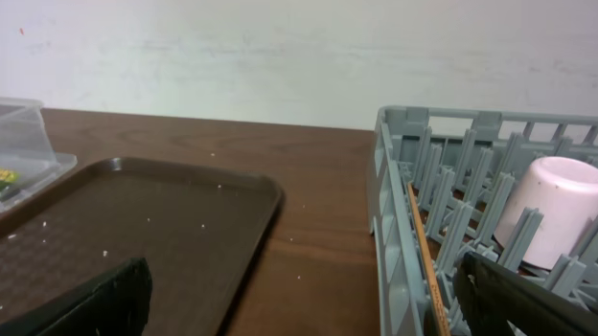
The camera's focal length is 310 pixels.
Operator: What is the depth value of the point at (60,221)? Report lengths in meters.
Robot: 0.367 m.
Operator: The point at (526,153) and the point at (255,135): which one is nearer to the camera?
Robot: The point at (526,153).
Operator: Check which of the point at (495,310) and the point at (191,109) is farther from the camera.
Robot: The point at (191,109).
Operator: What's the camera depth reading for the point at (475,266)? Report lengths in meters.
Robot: 0.083 m.
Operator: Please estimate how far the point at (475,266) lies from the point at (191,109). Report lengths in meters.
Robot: 0.651 m.
